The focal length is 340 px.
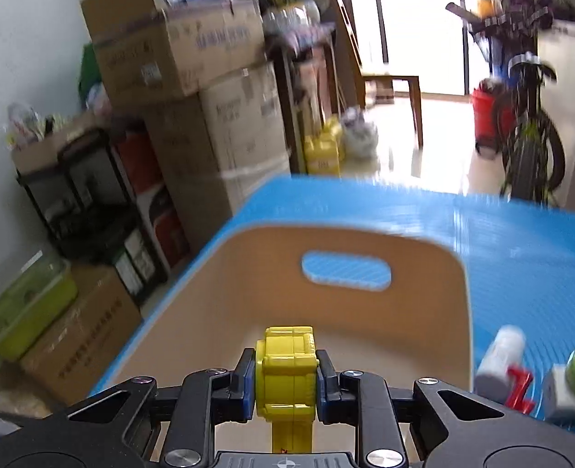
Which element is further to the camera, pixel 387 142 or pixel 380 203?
pixel 387 142

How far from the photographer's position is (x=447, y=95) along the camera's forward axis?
8.581 feet

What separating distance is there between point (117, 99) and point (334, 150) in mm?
910

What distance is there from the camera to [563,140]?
43.35 inches

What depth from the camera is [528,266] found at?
354 millimetres

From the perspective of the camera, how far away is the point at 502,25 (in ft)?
2.836

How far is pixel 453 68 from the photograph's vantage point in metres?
2.497

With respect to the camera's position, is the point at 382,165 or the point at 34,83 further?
the point at 382,165

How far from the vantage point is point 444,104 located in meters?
2.562

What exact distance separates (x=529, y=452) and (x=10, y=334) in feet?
3.120

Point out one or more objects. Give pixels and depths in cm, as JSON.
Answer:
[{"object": "yellow toy", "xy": [287, 371], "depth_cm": 10.3}]

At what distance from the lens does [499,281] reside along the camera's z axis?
34.5 centimetres

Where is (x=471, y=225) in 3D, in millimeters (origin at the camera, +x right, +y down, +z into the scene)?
(260, -18, 439)

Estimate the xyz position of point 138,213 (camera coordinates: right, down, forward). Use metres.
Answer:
(-0.477, -0.077, 1.031)

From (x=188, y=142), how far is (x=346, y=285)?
2.478ft

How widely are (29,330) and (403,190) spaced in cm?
90.9

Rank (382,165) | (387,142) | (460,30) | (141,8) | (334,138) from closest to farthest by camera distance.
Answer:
(141,8), (334,138), (382,165), (387,142), (460,30)

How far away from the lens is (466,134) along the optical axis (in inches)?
77.29
